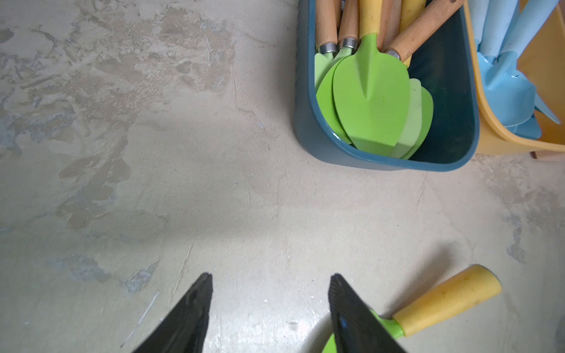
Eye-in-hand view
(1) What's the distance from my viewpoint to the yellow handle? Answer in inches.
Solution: about 7.2 inches
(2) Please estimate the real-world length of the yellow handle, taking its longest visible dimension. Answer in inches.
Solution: about 3.8 inches
